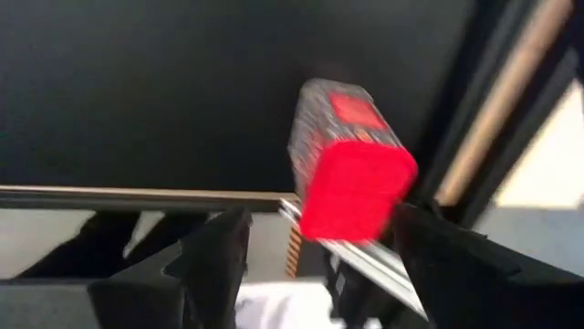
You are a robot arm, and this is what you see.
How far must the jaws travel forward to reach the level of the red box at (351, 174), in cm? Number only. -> 3.1
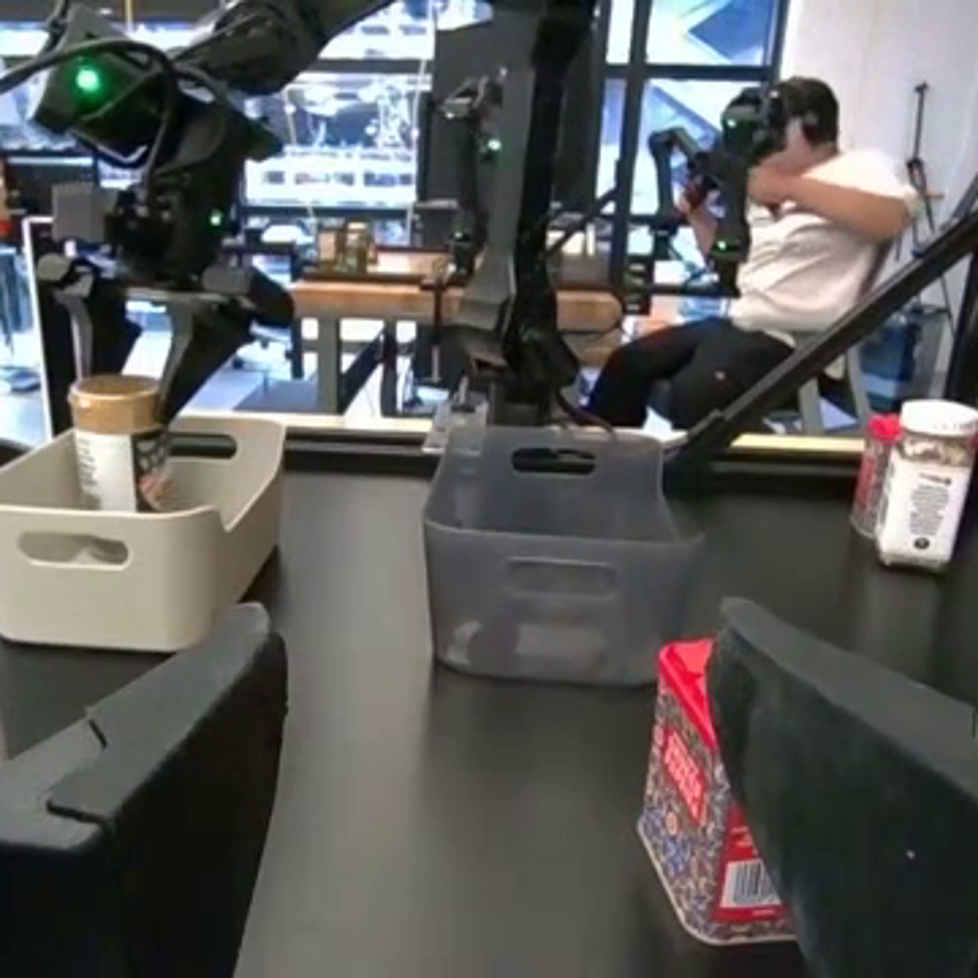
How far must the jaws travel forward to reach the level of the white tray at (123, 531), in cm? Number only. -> 33.5
